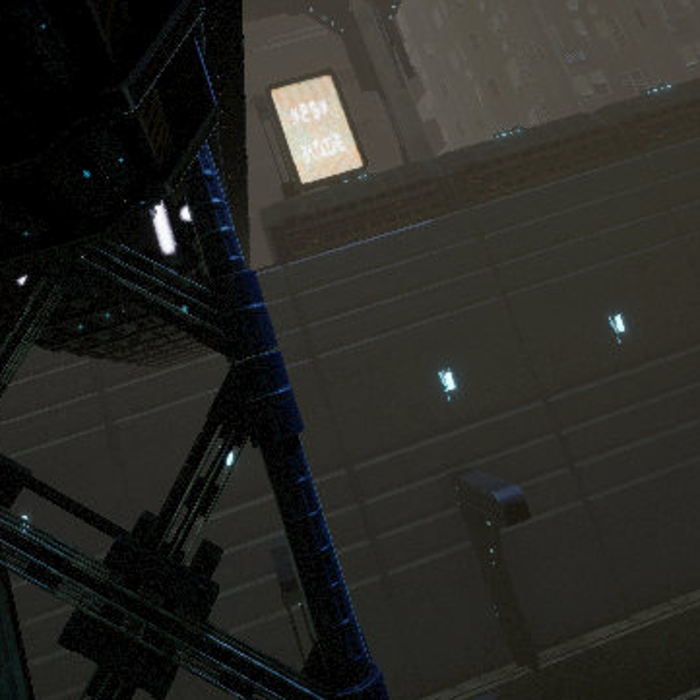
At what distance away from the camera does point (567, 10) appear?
3085 centimetres

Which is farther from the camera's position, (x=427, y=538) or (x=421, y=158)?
(x=421, y=158)

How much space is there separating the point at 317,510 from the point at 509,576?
14.8 meters

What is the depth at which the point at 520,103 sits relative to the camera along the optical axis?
34.5 m

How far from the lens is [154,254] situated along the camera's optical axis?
5.77 metres

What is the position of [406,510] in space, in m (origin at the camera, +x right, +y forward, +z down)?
(1.43, 18.21, 4.23)

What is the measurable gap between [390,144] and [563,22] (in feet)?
36.5

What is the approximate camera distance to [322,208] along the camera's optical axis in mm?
18852

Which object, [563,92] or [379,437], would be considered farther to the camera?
[563,92]

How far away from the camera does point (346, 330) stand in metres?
18.2

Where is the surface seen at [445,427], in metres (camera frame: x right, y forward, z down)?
(2.61, 18.72, 2.05)

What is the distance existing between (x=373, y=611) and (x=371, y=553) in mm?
1421

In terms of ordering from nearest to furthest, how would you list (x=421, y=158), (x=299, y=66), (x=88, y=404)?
1. (x=88, y=404)
2. (x=421, y=158)
3. (x=299, y=66)

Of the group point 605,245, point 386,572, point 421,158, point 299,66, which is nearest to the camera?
point 386,572

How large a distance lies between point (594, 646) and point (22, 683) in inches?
645

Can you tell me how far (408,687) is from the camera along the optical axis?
59.6 feet

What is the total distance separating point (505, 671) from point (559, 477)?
5104mm

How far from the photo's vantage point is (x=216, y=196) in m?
4.82

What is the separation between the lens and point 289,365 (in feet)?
59.0

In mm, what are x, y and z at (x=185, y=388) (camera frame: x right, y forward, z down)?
(-4667, 17427, 1016)

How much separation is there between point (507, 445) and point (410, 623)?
541cm

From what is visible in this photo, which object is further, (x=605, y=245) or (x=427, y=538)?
(x=605, y=245)

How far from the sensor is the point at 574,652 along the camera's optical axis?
714 inches
